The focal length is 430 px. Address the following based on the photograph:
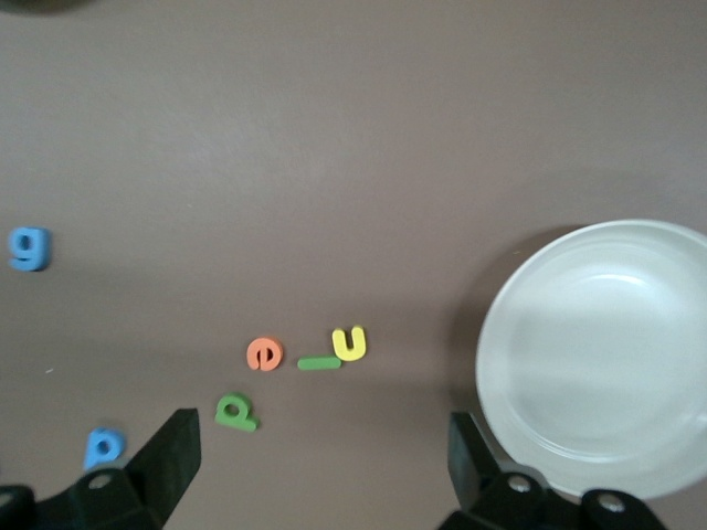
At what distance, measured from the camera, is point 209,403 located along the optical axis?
33.2 centimetres

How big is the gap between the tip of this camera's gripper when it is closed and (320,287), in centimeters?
16.3

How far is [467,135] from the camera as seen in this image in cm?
30.5

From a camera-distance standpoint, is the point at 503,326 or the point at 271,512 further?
the point at 271,512

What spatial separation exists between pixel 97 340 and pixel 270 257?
15.2cm

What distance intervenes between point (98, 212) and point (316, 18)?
216 millimetres

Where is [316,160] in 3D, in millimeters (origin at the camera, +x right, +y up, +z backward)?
(-29, 77, -311)

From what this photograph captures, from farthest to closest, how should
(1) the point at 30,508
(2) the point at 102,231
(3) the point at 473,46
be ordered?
(2) the point at 102,231 → (3) the point at 473,46 → (1) the point at 30,508

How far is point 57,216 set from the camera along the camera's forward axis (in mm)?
323

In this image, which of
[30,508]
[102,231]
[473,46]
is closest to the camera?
[30,508]

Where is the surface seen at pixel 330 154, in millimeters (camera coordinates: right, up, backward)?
(-18, 82, -310)

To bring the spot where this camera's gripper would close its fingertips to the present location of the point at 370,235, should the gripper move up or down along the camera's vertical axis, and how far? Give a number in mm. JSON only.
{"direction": "up", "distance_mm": 83}

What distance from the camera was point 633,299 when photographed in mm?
308

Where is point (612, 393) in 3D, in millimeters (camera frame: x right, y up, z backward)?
(191, -95, -316)

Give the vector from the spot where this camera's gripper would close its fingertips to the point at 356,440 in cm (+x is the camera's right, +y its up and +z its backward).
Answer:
(1.1, -7.4, -16.6)

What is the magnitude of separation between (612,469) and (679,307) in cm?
12.9

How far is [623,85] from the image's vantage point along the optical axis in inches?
11.72

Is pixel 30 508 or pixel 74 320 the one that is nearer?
pixel 30 508

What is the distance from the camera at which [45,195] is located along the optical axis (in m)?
0.322

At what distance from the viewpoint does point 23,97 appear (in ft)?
1.036

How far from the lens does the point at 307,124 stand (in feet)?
1.013

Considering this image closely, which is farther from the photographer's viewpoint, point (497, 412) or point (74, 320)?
point (74, 320)

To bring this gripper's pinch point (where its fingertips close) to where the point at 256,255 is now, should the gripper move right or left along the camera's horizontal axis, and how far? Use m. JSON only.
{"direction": "left", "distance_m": 0.063}

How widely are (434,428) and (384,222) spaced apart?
0.162 metres

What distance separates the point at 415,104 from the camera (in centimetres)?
30.4

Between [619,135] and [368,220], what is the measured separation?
0.617ft

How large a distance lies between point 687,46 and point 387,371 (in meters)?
0.311
